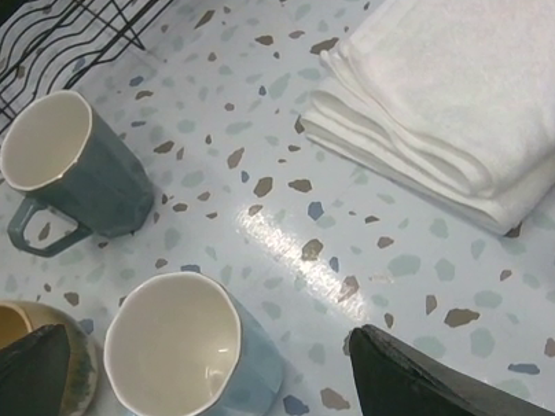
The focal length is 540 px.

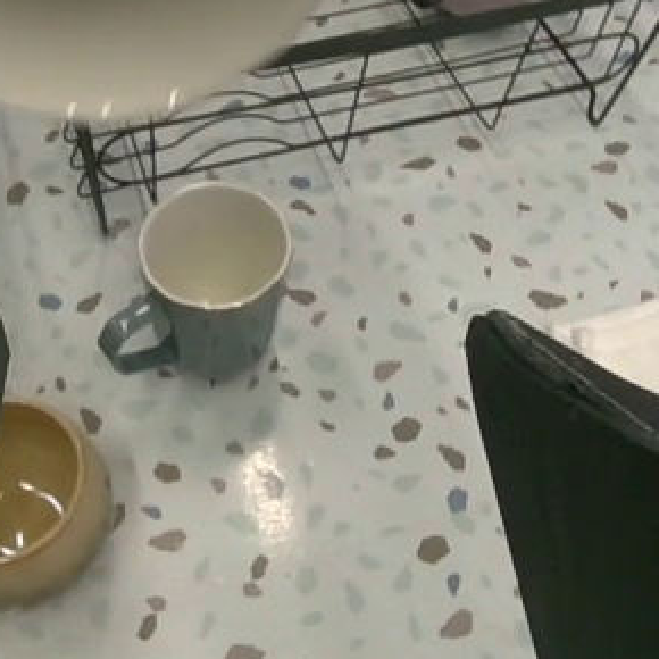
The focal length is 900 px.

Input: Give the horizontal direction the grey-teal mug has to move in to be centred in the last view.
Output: right
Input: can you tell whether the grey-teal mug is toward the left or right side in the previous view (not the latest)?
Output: left
